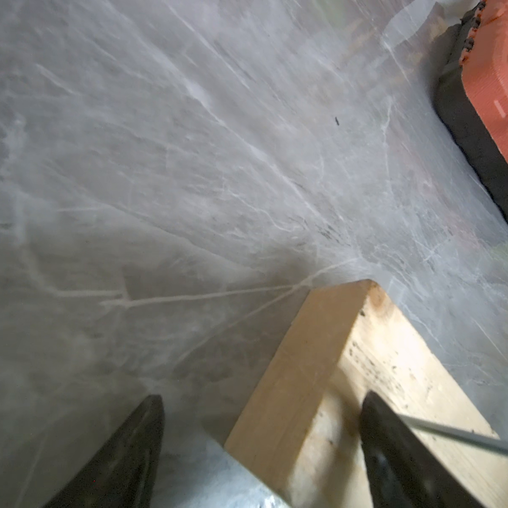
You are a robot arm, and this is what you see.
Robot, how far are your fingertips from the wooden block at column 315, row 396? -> About 2.0 cm.
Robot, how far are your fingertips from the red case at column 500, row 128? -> About 31.5 cm.
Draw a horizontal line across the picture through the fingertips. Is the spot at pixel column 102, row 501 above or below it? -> Below.
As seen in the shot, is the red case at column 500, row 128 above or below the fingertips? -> Above.
